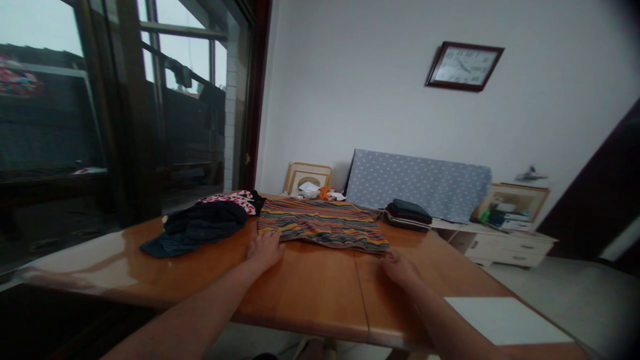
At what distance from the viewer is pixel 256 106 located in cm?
136.8

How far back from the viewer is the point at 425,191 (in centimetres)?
158.8

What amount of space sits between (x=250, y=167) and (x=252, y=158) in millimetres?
118

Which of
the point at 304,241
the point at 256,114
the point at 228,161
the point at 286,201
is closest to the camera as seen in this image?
the point at 304,241

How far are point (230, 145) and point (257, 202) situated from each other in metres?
1.053

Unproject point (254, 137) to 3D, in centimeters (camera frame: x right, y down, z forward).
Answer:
(-62.0, -57.6, 147.3)

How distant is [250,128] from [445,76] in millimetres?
1772

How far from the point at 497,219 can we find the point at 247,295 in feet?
8.255

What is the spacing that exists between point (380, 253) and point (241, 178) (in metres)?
1.502

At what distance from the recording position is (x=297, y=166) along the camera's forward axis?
1.800 metres

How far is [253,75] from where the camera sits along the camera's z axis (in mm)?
1232

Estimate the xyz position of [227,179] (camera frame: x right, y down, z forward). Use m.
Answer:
(-0.985, -0.077, 1.676)

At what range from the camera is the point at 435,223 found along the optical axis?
1.616 m

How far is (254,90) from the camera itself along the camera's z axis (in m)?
1.283

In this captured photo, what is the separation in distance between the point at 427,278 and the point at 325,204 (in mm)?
594

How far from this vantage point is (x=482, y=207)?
71.74 inches

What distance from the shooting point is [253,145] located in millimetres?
1498

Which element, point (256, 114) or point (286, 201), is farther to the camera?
point (256, 114)

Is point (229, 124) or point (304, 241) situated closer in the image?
point (304, 241)

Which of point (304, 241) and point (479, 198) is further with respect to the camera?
point (479, 198)

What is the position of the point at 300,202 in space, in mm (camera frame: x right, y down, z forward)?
(-123, 138, 919)

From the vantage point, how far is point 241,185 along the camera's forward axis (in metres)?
1.626

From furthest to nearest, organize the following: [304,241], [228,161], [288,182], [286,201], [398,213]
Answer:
1. [288,182]
2. [228,161]
3. [286,201]
4. [398,213]
5. [304,241]
